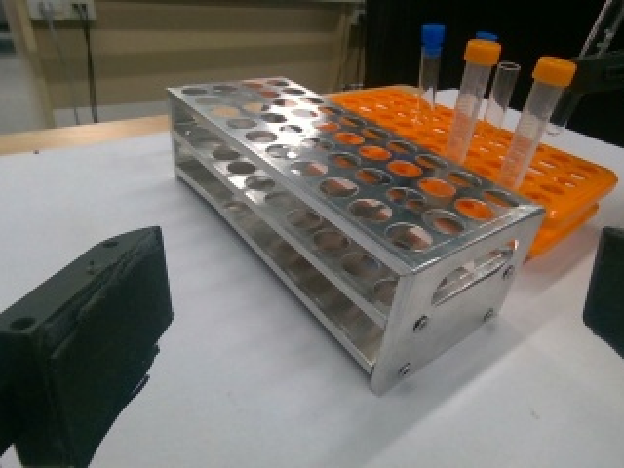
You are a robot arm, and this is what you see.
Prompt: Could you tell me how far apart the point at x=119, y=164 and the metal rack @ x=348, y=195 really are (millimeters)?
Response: 249mm

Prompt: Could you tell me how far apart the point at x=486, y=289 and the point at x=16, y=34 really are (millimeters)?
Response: 1682mm

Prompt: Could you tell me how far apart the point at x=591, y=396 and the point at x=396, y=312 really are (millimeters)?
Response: 121mm

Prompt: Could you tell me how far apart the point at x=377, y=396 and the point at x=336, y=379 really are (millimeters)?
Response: 21mm

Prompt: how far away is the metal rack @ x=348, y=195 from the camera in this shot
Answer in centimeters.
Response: 19.5cm

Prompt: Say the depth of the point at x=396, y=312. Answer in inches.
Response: 6.6in

